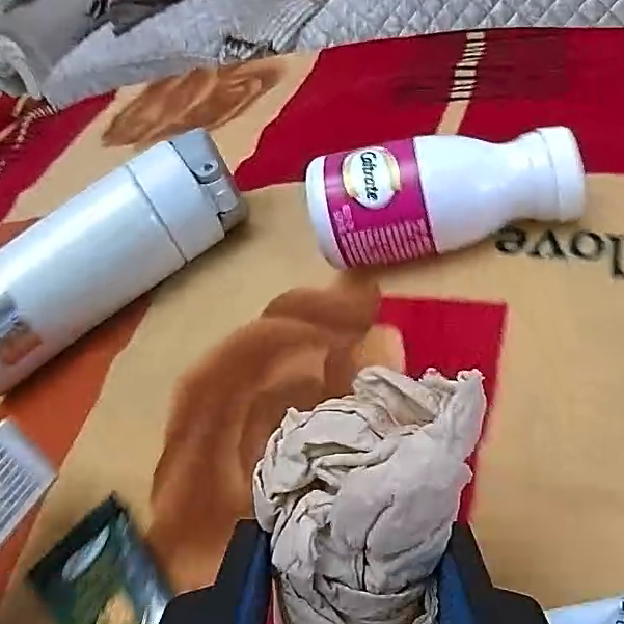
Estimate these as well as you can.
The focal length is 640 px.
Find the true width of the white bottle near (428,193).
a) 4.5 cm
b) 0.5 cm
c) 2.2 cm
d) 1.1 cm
a) 4.5 cm

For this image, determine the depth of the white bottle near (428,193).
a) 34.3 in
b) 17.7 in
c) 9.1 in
c) 9.1 in

